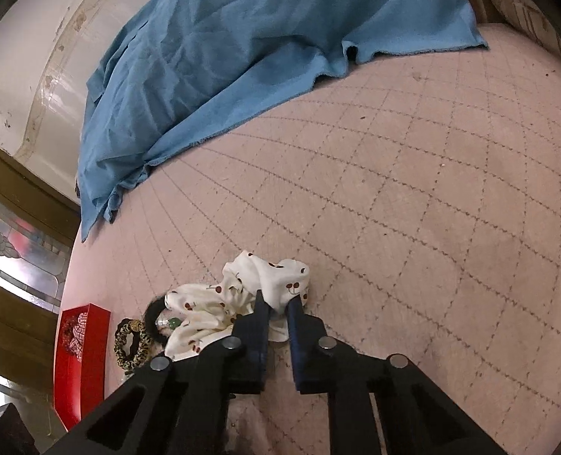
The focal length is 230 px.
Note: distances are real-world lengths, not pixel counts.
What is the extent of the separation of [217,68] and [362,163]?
277 mm

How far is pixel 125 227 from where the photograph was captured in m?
0.357

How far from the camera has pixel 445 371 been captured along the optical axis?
0.076m

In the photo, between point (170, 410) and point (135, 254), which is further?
point (135, 254)

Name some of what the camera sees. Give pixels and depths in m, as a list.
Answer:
- white cherry-print scrunchie (275, 278): 0.115 m

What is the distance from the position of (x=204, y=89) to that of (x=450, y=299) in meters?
0.400

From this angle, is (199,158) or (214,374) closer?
(214,374)

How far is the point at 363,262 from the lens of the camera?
12.9 centimetres

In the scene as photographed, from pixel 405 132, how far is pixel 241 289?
166mm

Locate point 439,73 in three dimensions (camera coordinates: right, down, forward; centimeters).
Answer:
(17.0, -16.5, 16.3)

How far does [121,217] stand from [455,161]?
527 millimetres

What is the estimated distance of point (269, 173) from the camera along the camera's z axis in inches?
8.32

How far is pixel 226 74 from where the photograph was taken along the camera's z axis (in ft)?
0.969

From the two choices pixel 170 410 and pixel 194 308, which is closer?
pixel 170 410

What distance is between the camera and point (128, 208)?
400 millimetres

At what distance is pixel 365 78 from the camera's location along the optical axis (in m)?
0.216

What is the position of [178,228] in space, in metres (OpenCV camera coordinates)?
(-0.117, 0.000, 0.250)

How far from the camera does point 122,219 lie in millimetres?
389
